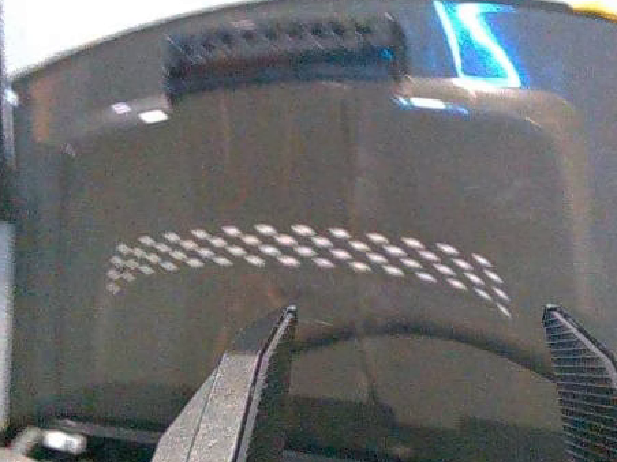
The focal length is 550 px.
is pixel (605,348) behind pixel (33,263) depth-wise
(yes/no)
no

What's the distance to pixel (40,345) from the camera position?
It's 39.8 cm away.

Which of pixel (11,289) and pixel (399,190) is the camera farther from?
Pixel (11,289), by depth.

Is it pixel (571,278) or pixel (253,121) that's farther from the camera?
Pixel (253,121) is the more distant one.

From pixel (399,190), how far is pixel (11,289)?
Best guess: 28.4 cm.

